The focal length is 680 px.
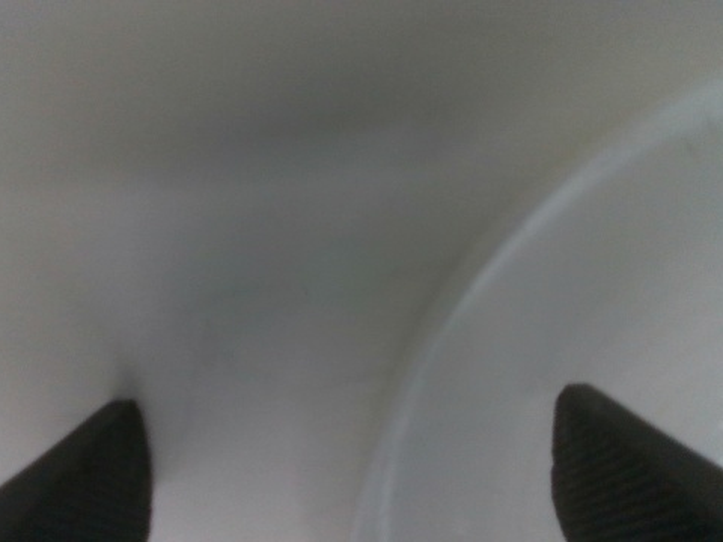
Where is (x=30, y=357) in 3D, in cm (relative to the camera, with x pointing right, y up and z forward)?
(-5.3, -1.4, 10.8)

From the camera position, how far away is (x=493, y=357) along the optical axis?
126 mm

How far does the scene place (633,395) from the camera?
138mm

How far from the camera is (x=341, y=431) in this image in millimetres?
124

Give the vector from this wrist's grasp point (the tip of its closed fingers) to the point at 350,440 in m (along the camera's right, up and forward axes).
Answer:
(-0.001, 0.000, 0.005)

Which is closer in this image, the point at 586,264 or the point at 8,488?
the point at 8,488

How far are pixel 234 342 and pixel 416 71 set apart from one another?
0.05m

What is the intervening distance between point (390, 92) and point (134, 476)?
76 millimetres

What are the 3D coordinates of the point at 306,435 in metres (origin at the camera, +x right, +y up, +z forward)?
(-0.010, -0.030, 0.122)

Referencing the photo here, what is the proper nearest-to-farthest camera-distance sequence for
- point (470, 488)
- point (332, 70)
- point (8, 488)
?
point (8, 488), point (332, 70), point (470, 488)

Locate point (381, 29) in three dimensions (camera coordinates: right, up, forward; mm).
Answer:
(3, 38, 109)

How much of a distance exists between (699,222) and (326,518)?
3.52 inches

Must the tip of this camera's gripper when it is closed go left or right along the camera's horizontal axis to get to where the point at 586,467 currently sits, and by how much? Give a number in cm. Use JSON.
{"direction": "right", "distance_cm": 3.6}

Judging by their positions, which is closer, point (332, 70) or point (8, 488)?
point (8, 488)

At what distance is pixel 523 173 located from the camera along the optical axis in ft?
0.40

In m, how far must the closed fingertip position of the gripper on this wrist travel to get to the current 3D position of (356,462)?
0.007

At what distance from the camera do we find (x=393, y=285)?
0.393ft

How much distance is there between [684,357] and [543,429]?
1.26 inches

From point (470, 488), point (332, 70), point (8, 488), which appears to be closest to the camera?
point (8, 488)

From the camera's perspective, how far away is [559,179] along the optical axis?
122mm

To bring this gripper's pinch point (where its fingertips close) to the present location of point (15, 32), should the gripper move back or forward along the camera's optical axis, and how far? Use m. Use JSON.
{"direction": "back", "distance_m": 0.023}

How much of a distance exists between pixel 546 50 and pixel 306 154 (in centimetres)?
4.3

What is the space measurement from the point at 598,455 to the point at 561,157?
5.0cm

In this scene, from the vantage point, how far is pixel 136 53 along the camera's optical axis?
0.10 metres

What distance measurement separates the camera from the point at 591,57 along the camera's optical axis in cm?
11.8

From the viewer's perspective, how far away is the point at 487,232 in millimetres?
122

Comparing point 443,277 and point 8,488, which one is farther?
point 443,277
